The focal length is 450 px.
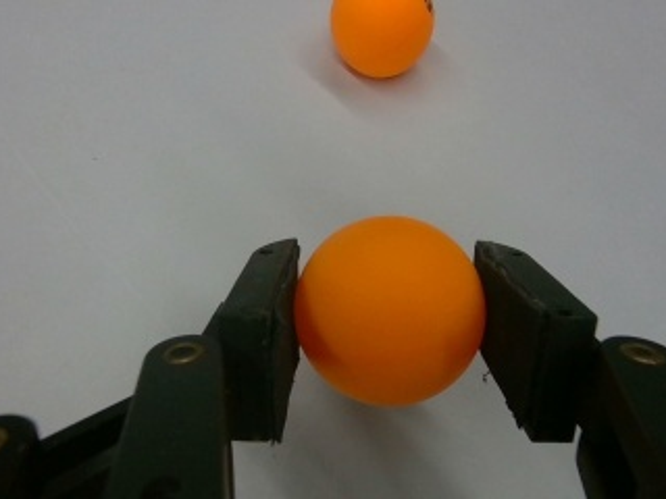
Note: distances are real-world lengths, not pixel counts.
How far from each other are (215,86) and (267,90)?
0.020 metres

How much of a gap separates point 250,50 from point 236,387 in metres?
0.152

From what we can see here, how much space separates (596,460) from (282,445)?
0.268 feet

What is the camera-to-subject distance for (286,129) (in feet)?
0.554

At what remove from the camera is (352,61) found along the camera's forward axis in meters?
0.173

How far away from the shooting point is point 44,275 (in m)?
0.139

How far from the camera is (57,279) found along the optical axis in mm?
138

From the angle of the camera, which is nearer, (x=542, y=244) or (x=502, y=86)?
(x=542, y=244)

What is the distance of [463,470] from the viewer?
12.4 centimetres

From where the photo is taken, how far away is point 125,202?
0.495 ft

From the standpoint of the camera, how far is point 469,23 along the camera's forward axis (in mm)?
204

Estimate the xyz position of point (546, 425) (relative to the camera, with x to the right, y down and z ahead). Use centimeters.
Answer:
(3.6, 2.9, 7.4)

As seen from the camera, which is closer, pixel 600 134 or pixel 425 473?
pixel 425 473

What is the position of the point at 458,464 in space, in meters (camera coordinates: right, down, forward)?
(0.035, 0.060, 0.125)

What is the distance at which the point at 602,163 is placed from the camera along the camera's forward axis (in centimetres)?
17.5

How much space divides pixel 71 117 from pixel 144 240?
0.058 m

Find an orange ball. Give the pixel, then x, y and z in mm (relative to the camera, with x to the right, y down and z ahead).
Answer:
[388, 310], at (9, 10, 76)
